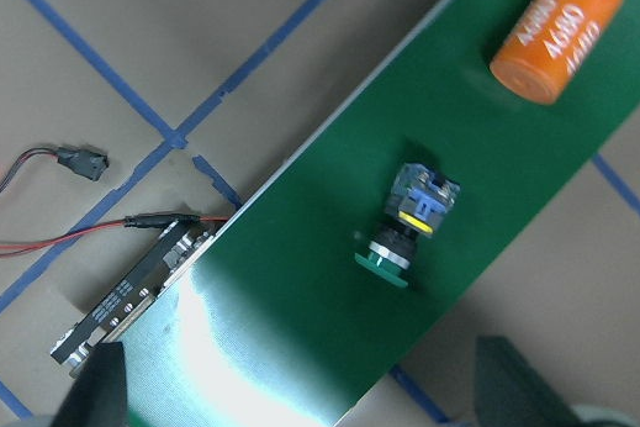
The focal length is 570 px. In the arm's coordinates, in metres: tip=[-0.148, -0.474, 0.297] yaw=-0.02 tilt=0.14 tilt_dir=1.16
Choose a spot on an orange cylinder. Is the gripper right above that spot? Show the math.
Orange cylinder: pixel (566, 17)
Spot straight below the gripper: (254, 238)
Offset right in the image ≈ 0.208 m
Offset up in the image ≈ 0.142 m
Image right, in the arm's axes = (cos(yaw), sin(yaw)) = (cos(-0.02), sin(-0.02)) = (1.000, -0.020)
Image up, in the arm's axes = (-sin(yaw), cos(yaw)) = (0.020, 1.000)
Move = offset right × image right + offset up × image up = 0.208 × (1.000, -0.020) + 0.142 × (0.020, 1.000) = (0.211, 0.138) m
Target = tip + move = (-0.148, -0.474) + (0.211, 0.138) = (0.063, -0.336) m
Distance to move = √(0.211² + 0.138²) = 0.252 m
Lined up (within 0.02 m)? 0.252 ≥ 0.02, so no
